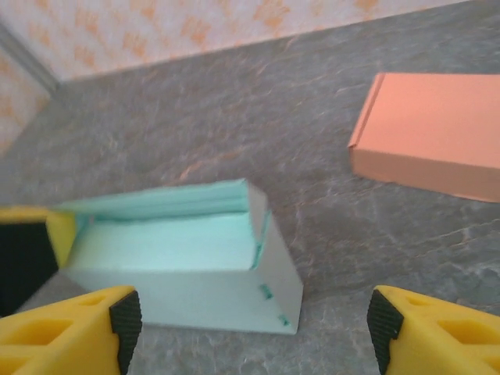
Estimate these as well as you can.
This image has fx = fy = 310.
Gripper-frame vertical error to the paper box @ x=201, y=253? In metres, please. down: 0.04 meters
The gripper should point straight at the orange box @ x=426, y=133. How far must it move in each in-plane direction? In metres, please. right: 0.14 meters / up: 0.00 meters
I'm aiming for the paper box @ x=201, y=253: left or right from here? left
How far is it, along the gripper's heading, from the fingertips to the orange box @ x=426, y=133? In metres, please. 0.18 meters
